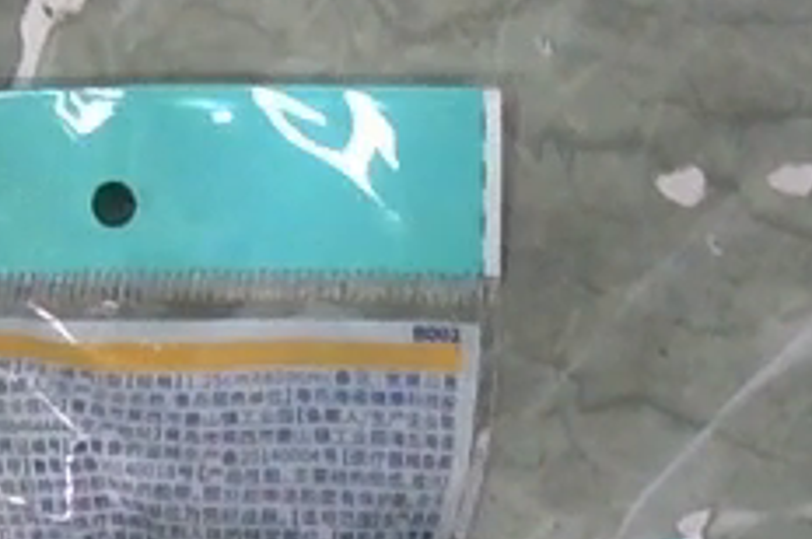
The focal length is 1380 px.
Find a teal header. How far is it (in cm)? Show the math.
Location: (180, 180)
Edges: (136, 89), (136, 274)
Size in the image = 274 − 89 = 185 px
Physical size ≈ 1.9 cm
Depth = focal length × physical size / size in the image = 1380 × 1.9 / 185 = 14.2 cm
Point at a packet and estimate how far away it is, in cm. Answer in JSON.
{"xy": [162, 323], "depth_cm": 14.8}
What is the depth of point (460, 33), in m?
0.138
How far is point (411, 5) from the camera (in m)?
0.138
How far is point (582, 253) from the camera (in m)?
0.141
